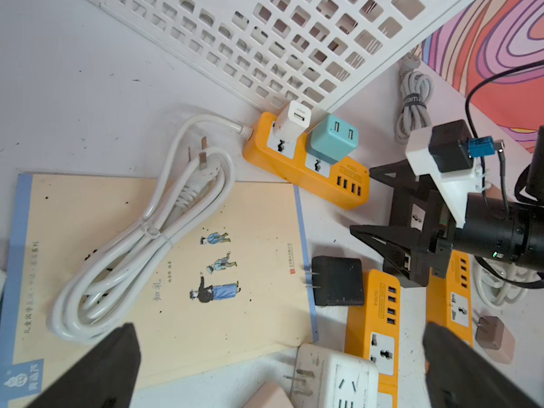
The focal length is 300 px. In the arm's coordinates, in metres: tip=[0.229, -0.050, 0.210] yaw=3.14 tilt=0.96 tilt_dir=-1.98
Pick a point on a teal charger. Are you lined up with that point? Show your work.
Teal charger: at (331, 141)
Where the gripper would land if lowered straight down: (164, 319)
Error right in the picture ≈ 0.137 m
Error up in the picture ≈ 0.159 m
Picture right, in the arm's axes = (cos(yaw), sin(yaw)) = (cos(3.14), sin(3.14)) = (-1.000, 0.002)
Picture up, in the arm's axes = (-sin(yaw), cos(yaw)) = (-0.002, -1.000)
Move = error right * picture right + error up * picture up = 0.137 * (-1.000, 0.002) + 0.159 * (-0.002, -1.000) = (-0.137, -0.159) m
New position = tip + move = (0.229, -0.050) + (-0.137, -0.159) = (0.092, -0.209) m
Length of the move = sqrt((-0.137)^2 + (-0.159)^2) = 0.210 m
Lined up (within 0.02 m)? 0.210 >= 0.02, so no
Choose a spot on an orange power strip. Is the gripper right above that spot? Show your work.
Orange power strip: at (373, 319)
Where the gripper would land if lowered straight down: (164, 319)
Error right in the picture ≈ 0.212 m
Error up in the picture ≈ -0.005 m
Picture right, in the arm's axes = (cos(yaw), sin(yaw)) = (cos(3.14), sin(3.14)) = (-1.000, 0.002)
Picture up, in the arm's axes = (-sin(yaw), cos(yaw)) = (-0.002, -1.000)
Move = error right * picture right + error up * picture up = 0.212 * (-1.000, 0.002) + (-0.005) * (-0.002, -1.000) = (-0.212, 0.005) m
New position = tip + move = (0.229, -0.050) + (-0.212, 0.005) = (0.017, -0.045) m
Length of the move = sqrt((-0.212)^2 + 0.005^2) = 0.212 m
Lined up (within 0.02 m)? 0.212 >= 0.02, so no
